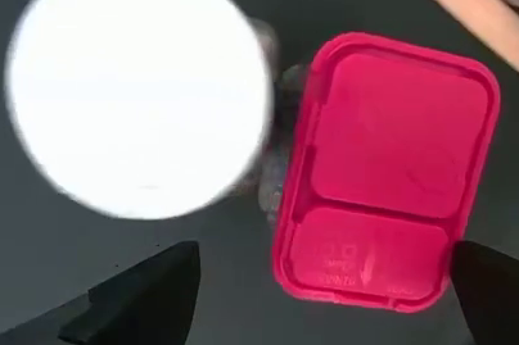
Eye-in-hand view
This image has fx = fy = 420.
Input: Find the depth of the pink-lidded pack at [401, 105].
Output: 99 millimeters or so.
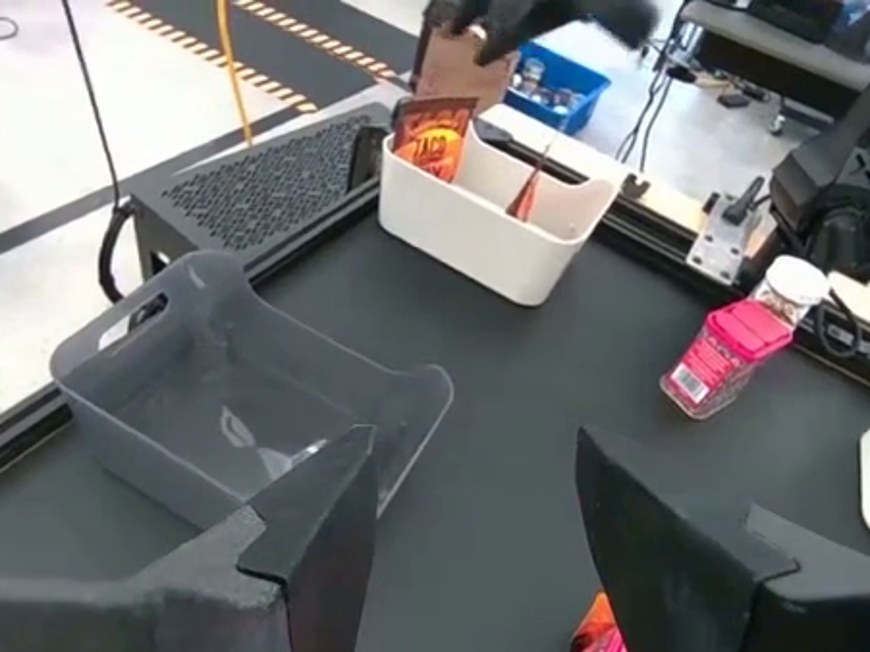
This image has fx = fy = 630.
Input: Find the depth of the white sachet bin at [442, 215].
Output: 544 millimeters or so.
